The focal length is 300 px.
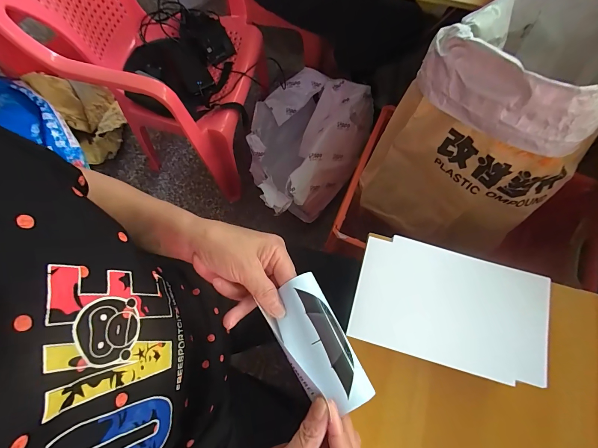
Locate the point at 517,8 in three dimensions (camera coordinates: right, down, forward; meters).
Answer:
(0.388, -0.382, 0.531)

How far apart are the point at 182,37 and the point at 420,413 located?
3.314ft

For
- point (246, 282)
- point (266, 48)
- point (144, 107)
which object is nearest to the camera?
point (246, 282)

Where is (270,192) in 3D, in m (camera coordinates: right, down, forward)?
(-0.080, -0.089, 0.848)

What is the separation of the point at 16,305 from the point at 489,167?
1.853 feet

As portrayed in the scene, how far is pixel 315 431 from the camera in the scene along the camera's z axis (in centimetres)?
23.2

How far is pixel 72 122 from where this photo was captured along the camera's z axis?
1.01 metres

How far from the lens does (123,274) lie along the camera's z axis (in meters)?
0.25

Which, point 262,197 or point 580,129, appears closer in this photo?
point 580,129

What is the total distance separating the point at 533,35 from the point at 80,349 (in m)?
0.82

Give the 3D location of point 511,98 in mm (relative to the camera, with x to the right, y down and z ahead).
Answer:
(270, -160, 380)

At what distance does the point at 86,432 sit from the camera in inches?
7.90

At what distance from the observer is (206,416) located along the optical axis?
39.2 centimetres

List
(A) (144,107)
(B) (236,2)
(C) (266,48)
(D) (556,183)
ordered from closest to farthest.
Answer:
(D) (556,183)
(A) (144,107)
(B) (236,2)
(C) (266,48)

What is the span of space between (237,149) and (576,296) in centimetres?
97.2

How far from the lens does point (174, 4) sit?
81.0cm

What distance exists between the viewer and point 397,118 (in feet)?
1.90

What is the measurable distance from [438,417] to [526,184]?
0.36 m

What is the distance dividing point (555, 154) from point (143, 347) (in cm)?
53.0

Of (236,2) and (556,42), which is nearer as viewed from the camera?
(556,42)

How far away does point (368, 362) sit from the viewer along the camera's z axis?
38.7 cm

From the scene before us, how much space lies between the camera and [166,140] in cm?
111.3

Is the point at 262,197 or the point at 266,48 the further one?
the point at 266,48
